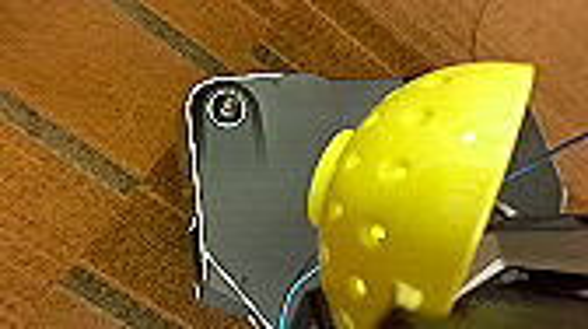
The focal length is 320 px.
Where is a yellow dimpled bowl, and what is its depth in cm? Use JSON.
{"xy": [407, 173], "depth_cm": 8.3}
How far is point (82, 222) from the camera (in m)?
0.64
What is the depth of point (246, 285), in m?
0.43
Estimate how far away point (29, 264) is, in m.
0.61
